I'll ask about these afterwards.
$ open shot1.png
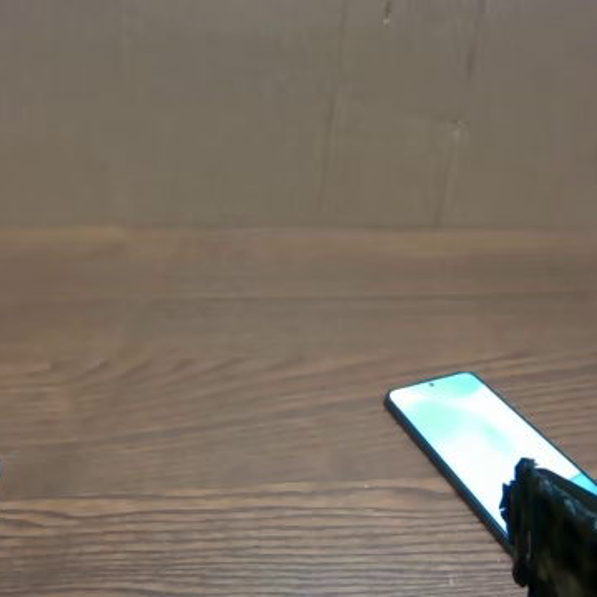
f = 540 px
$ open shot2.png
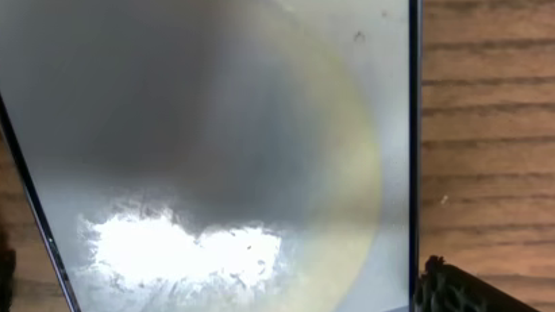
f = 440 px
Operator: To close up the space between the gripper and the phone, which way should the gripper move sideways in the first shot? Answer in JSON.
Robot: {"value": "right"}
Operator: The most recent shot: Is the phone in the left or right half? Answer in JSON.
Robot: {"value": "left"}
